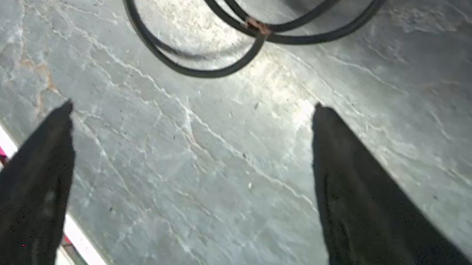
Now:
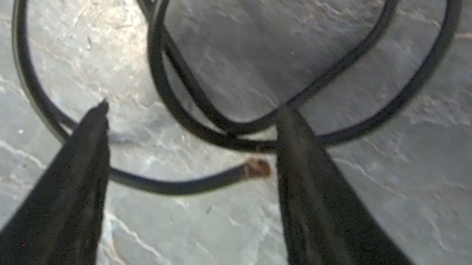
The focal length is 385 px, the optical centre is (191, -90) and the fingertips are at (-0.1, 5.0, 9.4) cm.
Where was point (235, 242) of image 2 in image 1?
[277, 131]
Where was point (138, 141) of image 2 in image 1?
[203, 55]
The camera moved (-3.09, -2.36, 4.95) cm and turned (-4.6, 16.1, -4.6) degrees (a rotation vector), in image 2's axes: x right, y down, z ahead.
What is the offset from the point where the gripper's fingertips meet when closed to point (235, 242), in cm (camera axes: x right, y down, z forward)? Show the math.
Match in image 1: (277, 131)
Lens distortion: small
With the camera's turn undone = (277, 131) rotated by (4.6, -16.1, 4.6) degrees = (150, 90)
Shift in y = 90 - 242 = -152 px
Pixels from centre = 90 - (-90) = 180 px
Depth = (focal length * move down - pixels from centre * move ahead) / shift = (385 * (-2.36) - 180 * 4.95) / (-152) = (-908.6 - 891) / (-152) = -1799.6 / (-152) = 11.8 cm
Right of the camera ~ 1.3 cm
Down from the camera ~ 9.6 cm
Offset = (right, down, depth) - fingertips = (1.3, 9.6, 11.8) - (-0.1, 5.0, 9.4) = (1.4, 4.6, 2.4) cm
Would closing now pinch that exact spot? no
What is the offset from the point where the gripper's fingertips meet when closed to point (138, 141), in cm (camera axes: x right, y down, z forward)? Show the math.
Match in image 1: (203, 55)
Lens distortion: small
With the camera's turn undone = (203, 55) rotated by (4.6, -16.1, 4.6) degrees = (83, 21)
Shift in y = 21 - 141 = -120 px
Pixels from centre = 21 - (-90) = 111 px
Depth = (focal length * move down - pixels from centre * move ahead) / shift = (385 * (-2.36) - 111 * 4.95) / (-120) = (-908.6 - 549.45) / (-120) = -1458.05 / (-120) = 12.2 cm
Right of the camera ~ -1.7 cm
Down from the camera ~ 6.9 cm
Offset = (right, down, depth) - fingertips = (-1.7, 6.9, 12.2) - (-0.1, 5.0, 9.4) = (-1.6, 1.9, 2.8) cm
Would closing now pinch that exact spot? no
